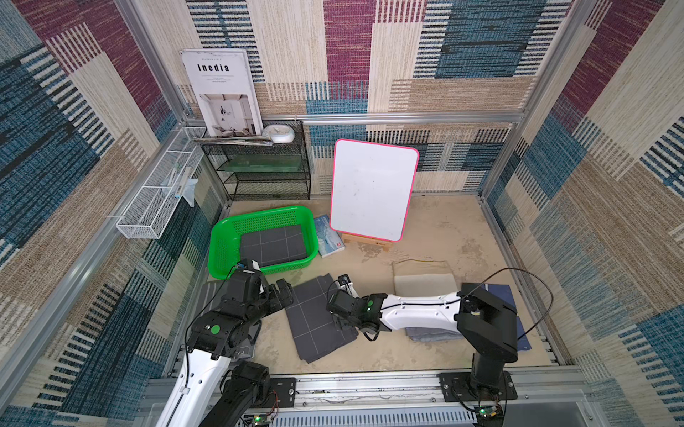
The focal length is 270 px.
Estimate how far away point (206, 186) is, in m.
1.124
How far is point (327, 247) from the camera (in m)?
1.033
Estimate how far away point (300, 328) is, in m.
0.851
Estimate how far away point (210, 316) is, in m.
0.497
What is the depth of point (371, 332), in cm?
60.4
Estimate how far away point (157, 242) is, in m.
0.814
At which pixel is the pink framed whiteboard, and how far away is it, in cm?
(359, 192), 95.6 cm
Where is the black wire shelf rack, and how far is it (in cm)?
(279, 170), 95.3 cm
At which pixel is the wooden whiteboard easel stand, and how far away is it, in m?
(386, 245), 0.999 m
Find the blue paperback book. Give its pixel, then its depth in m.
(331, 243), 1.046 m
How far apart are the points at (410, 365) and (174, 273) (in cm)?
80.1
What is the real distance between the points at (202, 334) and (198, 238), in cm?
67.4
